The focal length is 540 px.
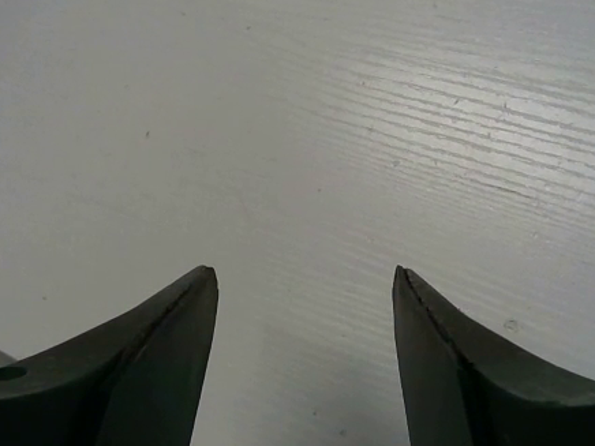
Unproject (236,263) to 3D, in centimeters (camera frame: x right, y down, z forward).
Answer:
(-2.7, 1.8, 24.4)

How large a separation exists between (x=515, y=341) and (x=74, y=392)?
17.1 centimetres

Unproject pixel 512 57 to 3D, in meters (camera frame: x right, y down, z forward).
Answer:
(0.085, -0.065, 0.206)

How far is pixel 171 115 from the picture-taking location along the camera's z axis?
0.264m

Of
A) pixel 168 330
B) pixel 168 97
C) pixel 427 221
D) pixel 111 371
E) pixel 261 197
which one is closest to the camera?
pixel 111 371

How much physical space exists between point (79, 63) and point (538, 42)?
226mm

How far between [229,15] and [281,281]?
129mm

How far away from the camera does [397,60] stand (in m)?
0.223

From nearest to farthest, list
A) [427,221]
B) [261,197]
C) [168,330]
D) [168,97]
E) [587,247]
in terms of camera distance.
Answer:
[168,330], [587,247], [427,221], [261,197], [168,97]

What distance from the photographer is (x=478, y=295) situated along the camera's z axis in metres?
0.204

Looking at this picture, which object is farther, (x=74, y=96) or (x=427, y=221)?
(x=74, y=96)

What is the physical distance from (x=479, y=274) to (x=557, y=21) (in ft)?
0.339

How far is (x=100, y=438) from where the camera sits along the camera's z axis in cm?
7.7

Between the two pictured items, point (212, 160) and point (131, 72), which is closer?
point (212, 160)

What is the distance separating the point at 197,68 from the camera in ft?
0.854

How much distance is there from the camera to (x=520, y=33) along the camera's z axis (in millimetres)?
206

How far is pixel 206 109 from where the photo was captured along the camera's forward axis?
257mm

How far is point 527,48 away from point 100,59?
20.9cm

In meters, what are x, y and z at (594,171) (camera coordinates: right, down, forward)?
(0.110, -0.019, 0.192)

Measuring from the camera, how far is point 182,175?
0.848 feet

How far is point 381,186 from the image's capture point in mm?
222

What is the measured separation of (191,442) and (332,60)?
183mm

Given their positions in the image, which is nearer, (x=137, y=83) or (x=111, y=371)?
(x=111, y=371)
